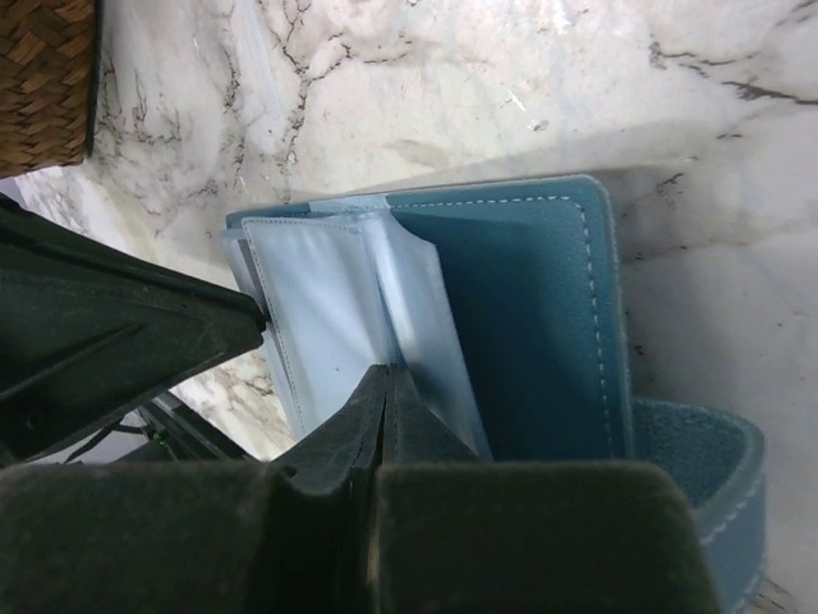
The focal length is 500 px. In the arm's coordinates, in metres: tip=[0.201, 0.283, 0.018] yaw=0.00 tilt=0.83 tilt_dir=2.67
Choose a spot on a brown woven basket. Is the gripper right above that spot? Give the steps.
Brown woven basket: pixel (46, 35)
Going straight down, the gripper lands at: (409, 365)
Offset right in the image ≈ -0.173 m
Offset up in the image ≈ 0.089 m
Image right, in the arm's axes = (cos(yaw), sin(yaw)) = (cos(0.00), sin(0.00)) = (1.000, 0.000)
Image up, in the arm's axes = (-sin(yaw), cos(yaw)) = (0.000, 1.000)
Move = offset right * image right + offset up * image up = -0.173 * (1.000, 0.000) + 0.089 * (0.000, 1.000) = (-0.173, 0.089) m
Goal = tip + move = (0.201, 0.283) + (-0.173, 0.089) = (0.028, 0.372) m
Distance to move = sqrt((-0.173)^2 + 0.089^2) = 0.195 m
Lined up (within 0.02 m)? 0.195 >= 0.02, so no
